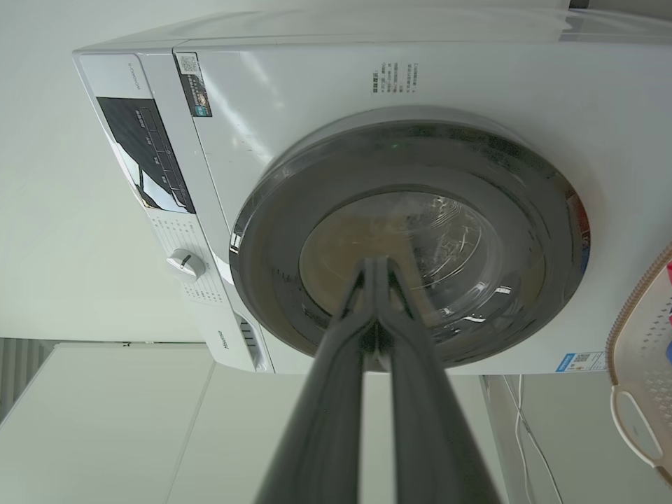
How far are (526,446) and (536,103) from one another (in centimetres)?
124.5

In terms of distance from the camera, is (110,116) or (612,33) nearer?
(612,33)

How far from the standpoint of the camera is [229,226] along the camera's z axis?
19.91 inches

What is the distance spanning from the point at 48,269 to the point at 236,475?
114.2cm

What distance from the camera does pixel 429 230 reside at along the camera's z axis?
1.696ft

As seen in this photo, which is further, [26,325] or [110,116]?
[26,325]

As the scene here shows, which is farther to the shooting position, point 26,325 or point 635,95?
point 26,325

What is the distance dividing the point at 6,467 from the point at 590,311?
2.097 metres

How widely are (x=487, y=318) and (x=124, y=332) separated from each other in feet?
5.860

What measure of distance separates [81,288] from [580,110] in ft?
6.151

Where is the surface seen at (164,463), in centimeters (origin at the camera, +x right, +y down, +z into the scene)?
(-65.2, 80.2, 136.8)

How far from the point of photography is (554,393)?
95.3 cm

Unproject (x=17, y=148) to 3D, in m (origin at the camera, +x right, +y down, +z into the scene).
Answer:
(-1.029, -0.334, 1.180)

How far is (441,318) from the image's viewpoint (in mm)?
606

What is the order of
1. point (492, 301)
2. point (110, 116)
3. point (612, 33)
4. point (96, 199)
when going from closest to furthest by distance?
point (612, 33), point (110, 116), point (492, 301), point (96, 199)

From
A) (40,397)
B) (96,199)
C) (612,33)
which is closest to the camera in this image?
(612,33)

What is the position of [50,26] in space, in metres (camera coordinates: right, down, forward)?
(-0.744, -0.588, 0.933)

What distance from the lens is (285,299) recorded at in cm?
54.1

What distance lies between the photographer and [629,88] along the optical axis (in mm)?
334

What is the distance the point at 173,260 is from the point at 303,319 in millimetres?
218

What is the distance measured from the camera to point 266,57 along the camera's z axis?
0.356 meters

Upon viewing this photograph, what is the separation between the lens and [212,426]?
1.450 meters

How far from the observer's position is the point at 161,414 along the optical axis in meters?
1.526
